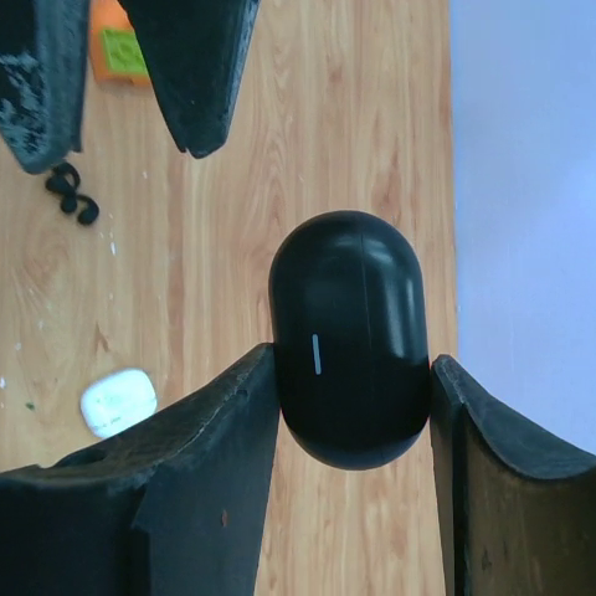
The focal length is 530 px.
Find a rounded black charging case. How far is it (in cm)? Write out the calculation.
Position in the image: (349, 339)
Edge pixels: (339, 211), (361, 469)
Apparent span = sqrt((361 - 339)**2 + (469 - 211)**2) = 259 px
Real span ~ 6.5 cm
Depth = focal length * real span / apparent span = 530 * 6.5 / 259 = 13.3 cm
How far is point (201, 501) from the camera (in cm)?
7.8
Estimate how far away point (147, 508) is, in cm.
6.0
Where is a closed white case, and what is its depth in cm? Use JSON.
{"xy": [119, 400], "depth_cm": 40.4}
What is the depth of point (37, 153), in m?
0.106
